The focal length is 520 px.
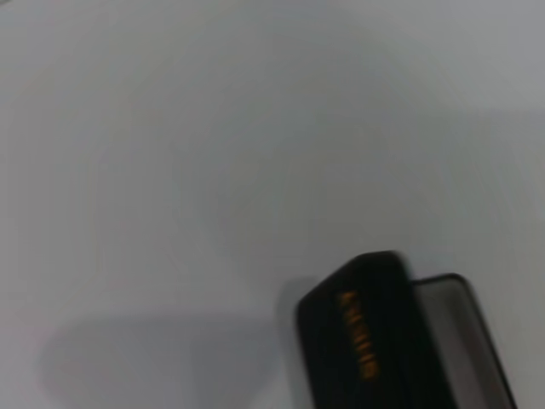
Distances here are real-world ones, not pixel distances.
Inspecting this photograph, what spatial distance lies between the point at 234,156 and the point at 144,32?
192 mm

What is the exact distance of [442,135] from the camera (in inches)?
20.32

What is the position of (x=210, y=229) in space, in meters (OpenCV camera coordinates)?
(-0.053, 0.022, 0.493)

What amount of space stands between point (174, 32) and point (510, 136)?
371mm

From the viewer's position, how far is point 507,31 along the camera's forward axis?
1.833ft

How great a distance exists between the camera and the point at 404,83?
53.2cm

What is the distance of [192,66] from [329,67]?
5.84 inches

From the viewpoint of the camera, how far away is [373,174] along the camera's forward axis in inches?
19.62

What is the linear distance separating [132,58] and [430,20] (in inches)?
12.85

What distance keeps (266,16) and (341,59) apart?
0.330ft

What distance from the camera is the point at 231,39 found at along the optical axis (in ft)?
1.873

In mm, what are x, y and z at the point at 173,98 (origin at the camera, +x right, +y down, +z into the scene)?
(-99, -115, 552)

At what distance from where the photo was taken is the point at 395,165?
0.502 m

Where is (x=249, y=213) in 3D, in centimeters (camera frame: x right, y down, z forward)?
(-1.6, 0.6, 49.2)

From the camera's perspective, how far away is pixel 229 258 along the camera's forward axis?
1.577 ft

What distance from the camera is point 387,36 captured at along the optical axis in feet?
1.813

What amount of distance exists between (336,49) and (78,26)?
293 mm

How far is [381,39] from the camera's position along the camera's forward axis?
1.806 ft
